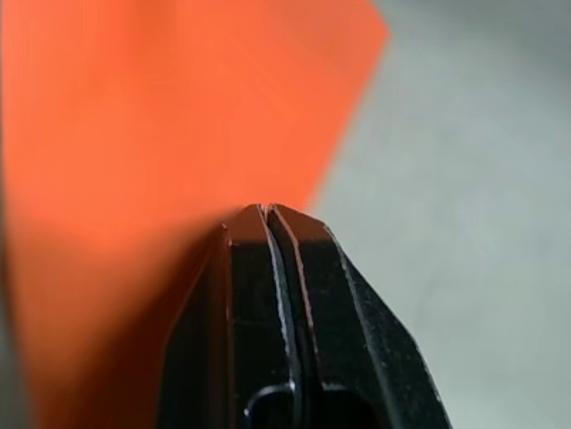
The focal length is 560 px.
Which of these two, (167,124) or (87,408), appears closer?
(87,408)

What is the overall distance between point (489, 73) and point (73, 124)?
0.374 ft

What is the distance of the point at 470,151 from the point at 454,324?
0.148 ft

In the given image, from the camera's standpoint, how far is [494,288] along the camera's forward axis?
0.118m

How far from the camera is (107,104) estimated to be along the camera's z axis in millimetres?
93

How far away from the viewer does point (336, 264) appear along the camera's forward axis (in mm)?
74

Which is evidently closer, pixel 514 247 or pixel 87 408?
pixel 87 408

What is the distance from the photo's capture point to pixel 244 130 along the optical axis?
0.109 m

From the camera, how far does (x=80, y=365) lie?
0.245 ft

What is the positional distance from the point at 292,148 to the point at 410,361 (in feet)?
0.186

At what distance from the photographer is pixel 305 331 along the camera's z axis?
0.214 ft

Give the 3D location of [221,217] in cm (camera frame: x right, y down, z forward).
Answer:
(-1.1, 0.0, 9.6)

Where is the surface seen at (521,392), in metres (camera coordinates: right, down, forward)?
(0.042, 0.032, 0.107)

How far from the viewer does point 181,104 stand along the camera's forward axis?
0.339 feet

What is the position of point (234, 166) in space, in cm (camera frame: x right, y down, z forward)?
(-1.0, -0.9, 10.4)

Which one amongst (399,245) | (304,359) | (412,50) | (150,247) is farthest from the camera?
(412,50)

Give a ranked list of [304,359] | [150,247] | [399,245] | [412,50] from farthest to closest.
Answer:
[412,50] → [399,245] → [150,247] → [304,359]

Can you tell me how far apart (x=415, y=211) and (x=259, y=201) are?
3.7 centimetres

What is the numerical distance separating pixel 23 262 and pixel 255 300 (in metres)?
0.036

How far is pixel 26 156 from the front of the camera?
0.277 feet

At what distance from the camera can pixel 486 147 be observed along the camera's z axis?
0.139m

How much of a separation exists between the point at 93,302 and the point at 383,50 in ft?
0.328

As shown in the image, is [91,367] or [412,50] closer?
[91,367]
